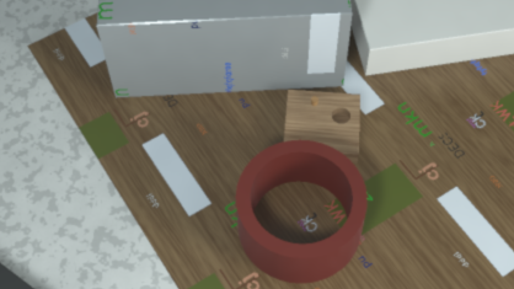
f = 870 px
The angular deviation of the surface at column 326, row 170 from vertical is 0°.
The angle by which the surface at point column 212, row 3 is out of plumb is 90°.
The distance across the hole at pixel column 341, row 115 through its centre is 1.6 centimeters.
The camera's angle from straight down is 30°.
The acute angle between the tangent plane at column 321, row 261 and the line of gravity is 1°.
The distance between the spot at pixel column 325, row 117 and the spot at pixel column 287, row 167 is 6.4 centimeters.
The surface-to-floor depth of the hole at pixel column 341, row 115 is 0.8 centimeters.
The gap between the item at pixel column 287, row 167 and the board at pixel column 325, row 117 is 1.1 centimeters.
